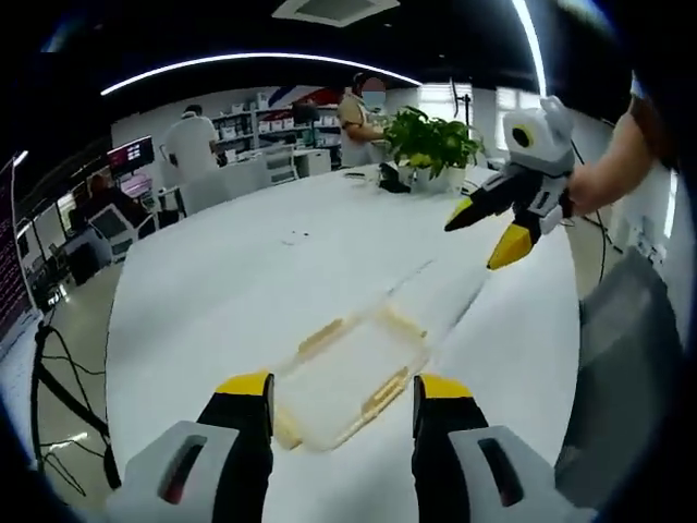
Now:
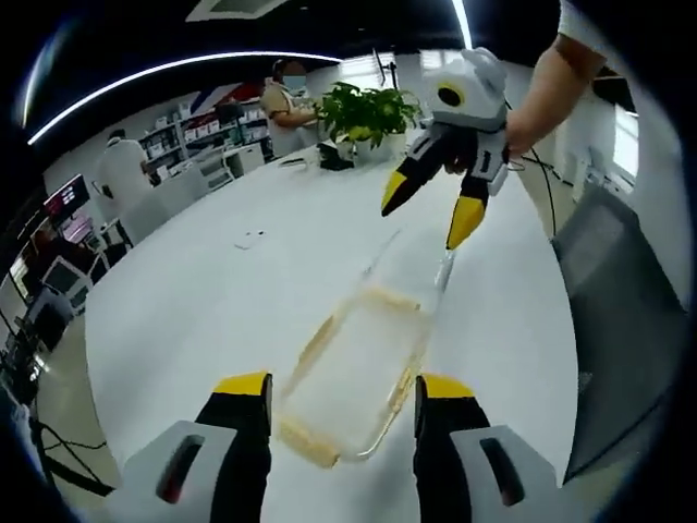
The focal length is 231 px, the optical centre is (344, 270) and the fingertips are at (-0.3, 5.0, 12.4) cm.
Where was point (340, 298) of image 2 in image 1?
[353, 309]
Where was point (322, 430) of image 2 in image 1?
[296, 415]
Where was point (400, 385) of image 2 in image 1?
[376, 396]
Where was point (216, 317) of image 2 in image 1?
[243, 298]
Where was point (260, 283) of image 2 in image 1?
[292, 279]
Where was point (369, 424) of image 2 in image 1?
[340, 422]
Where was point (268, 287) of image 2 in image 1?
[298, 283]
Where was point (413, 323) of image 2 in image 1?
[414, 346]
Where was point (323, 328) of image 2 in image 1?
[330, 327]
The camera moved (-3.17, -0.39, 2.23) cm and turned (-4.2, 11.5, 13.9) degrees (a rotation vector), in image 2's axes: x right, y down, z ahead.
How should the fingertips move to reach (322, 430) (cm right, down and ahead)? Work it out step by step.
Same point in image 1: (296, 415)
Lens distortion: too large to triangulate
Depth ≈ 17.3 cm
Right of the camera ≈ -2.0 cm
Down from the camera ≈ 14.6 cm
From the fingertips = (right, down, depth) - fingertips = (-2.0, 14.6, 17.3) - (-0.3, 5.0, 12.4) = (-1.7, 9.6, 4.9) cm
Between the fingers? no
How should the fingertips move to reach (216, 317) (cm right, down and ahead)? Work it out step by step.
Same point in image 1: (243, 298)
Lens distortion: too large to triangulate
Depth ≈ 29.7 cm
Right of the camera ≈ -18.9 cm
Down from the camera ≈ 7.0 cm
From the fingertips = (right, down, depth) - fingertips = (-18.9, 7.0, 29.7) - (-0.3, 5.0, 12.4) = (-18.6, 2.0, 17.3) cm
Between the fingers? no
